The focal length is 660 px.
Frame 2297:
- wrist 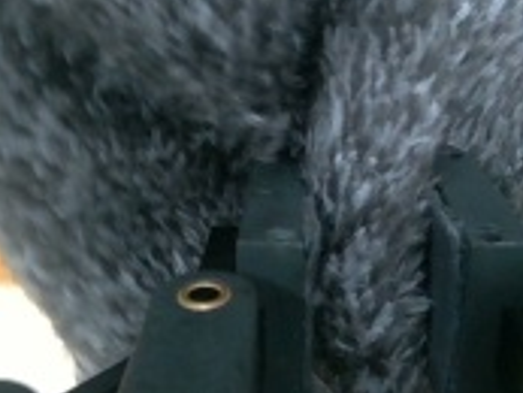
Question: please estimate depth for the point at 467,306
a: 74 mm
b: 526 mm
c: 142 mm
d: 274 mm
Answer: a

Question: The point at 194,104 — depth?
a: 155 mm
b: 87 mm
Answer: b

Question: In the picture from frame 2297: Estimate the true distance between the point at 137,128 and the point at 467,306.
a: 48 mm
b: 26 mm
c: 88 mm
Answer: a

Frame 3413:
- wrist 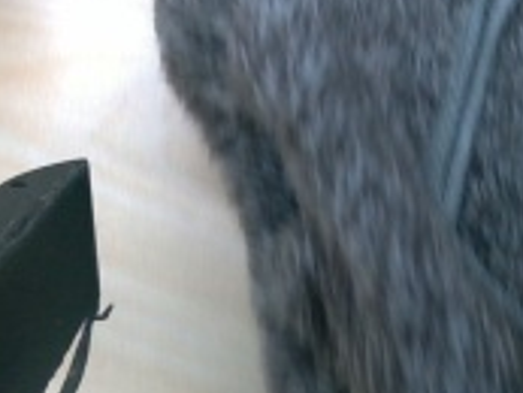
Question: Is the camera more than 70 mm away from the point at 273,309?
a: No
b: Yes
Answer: b

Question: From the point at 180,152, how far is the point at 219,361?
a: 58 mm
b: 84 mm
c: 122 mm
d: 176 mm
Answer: a

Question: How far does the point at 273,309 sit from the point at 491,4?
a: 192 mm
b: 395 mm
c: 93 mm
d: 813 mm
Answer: c

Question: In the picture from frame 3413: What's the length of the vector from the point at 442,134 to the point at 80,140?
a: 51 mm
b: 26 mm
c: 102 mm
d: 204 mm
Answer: c

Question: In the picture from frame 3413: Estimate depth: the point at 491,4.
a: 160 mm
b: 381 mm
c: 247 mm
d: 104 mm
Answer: a

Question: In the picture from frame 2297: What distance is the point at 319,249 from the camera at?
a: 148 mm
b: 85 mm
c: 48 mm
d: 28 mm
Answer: b

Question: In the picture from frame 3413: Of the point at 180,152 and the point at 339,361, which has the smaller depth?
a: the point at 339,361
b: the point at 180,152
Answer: a

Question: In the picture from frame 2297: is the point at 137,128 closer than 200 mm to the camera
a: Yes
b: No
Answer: a

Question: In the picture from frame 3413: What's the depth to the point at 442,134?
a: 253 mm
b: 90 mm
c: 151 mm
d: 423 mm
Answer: c

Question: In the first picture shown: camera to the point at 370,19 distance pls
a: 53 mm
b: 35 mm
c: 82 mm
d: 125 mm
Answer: c

